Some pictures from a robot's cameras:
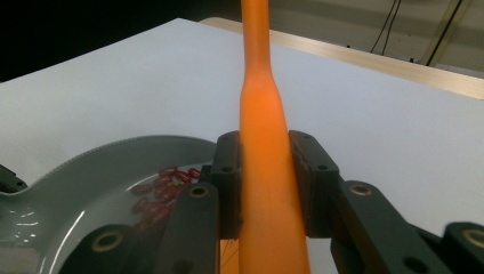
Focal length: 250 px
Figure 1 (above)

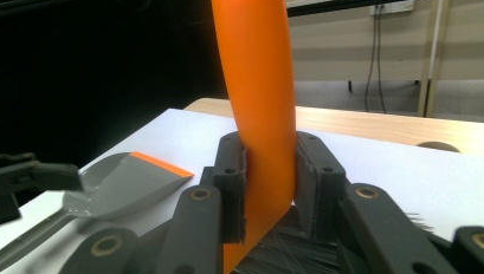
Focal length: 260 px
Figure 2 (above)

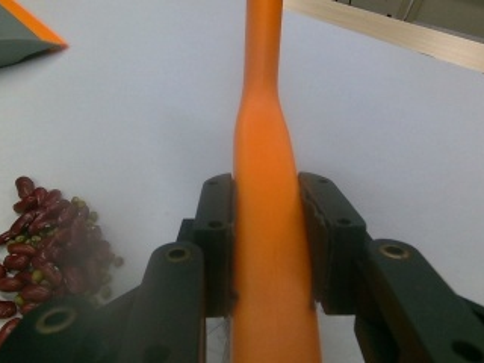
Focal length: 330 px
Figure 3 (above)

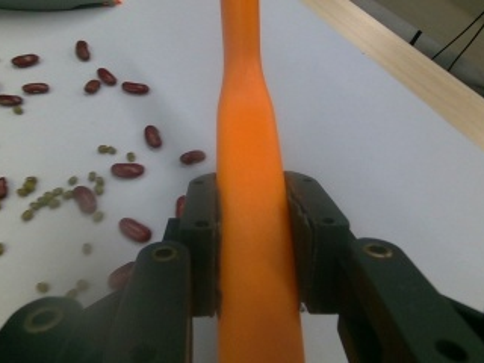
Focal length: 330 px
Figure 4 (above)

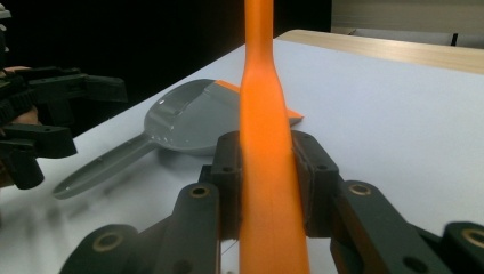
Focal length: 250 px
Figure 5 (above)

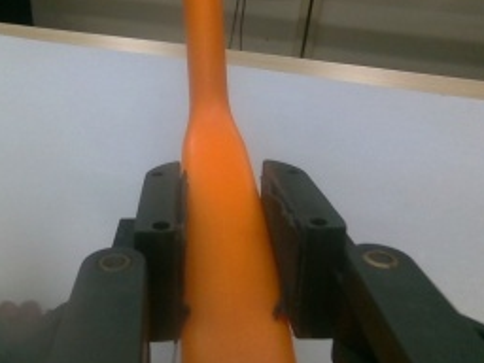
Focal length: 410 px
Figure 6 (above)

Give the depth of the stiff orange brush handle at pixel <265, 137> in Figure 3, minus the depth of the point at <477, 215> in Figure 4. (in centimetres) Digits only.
-9

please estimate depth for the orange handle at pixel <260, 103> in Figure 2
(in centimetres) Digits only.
9

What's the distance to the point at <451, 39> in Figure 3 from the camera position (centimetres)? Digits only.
36

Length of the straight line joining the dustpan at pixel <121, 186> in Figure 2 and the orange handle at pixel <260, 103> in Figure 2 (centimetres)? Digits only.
40

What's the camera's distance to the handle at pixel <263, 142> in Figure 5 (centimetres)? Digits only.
9

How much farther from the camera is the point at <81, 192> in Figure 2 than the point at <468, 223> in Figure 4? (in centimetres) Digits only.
19

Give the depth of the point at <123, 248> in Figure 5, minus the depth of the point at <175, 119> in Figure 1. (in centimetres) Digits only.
-22

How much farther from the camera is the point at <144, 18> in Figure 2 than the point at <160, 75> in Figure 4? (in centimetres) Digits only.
97

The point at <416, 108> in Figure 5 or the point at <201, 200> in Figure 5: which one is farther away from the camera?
point at <416, 108> in Figure 5

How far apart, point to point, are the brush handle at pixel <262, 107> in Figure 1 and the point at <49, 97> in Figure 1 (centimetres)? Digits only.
33

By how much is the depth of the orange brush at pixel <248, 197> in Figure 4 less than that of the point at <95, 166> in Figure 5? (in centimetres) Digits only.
16

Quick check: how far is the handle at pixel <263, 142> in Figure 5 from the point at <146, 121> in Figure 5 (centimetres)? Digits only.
24

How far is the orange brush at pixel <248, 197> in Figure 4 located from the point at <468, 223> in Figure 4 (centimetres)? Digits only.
18

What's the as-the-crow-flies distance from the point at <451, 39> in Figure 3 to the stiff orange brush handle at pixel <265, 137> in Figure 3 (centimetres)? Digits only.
35

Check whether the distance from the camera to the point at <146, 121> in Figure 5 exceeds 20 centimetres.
yes

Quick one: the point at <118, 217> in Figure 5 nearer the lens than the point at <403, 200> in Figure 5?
no

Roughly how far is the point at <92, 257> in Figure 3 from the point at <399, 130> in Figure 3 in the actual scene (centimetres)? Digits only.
21

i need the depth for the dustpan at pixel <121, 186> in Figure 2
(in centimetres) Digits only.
42

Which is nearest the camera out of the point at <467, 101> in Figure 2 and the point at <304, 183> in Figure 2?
point at <304, 183> in Figure 2

